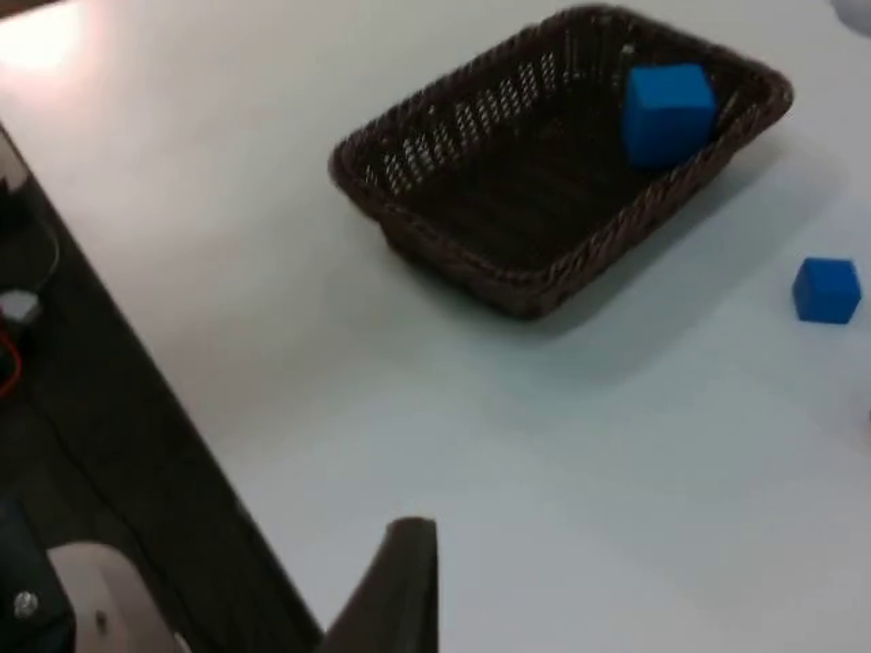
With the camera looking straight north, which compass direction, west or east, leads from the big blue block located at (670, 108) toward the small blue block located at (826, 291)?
east
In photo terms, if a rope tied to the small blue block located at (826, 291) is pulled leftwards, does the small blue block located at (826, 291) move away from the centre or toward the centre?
toward the centre
